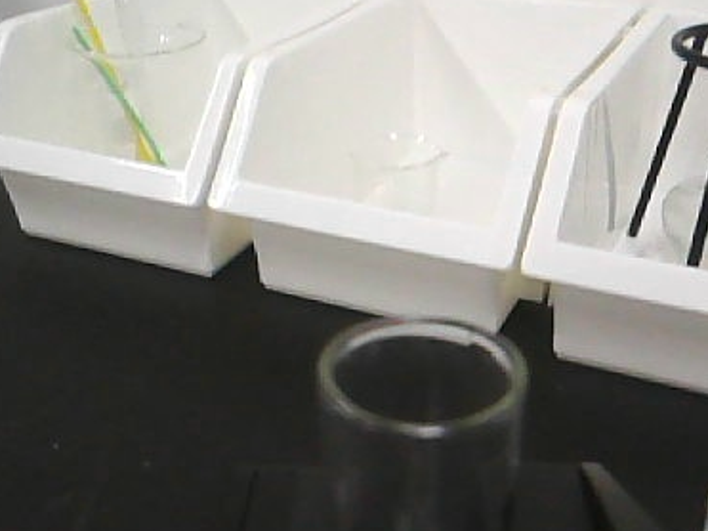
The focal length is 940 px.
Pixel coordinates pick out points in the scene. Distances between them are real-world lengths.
Q1. Length of the straight line joining the point at (573, 46) and the point at (443, 188)?
A1. 11.9 cm.

Q2. Tell me the distance from the camera to the point at (443, 188).
A2. 61.3 cm.

Q3. If I'm looking through this camera, how far away is the point at (474, 44)?
A3. 60.3 cm.

Q4. When you look at this photo, can you tell me which of the two, the point at (634, 474) or the point at (207, 323), is positioned farther away from the camera that took it?
A4. The point at (207, 323).

Q5. Camera distance of the point at (573, 46)?
A5. 57.5 cm.

Q6. Is the point at (333, 348) nearer to the point the photo was taken from than the point at (115, 75)? (Y/N)
A6. Y.

Q7. How far is it from the point at (634, 474) over to the point at (333, 348)?
A7. 29.9 cm.

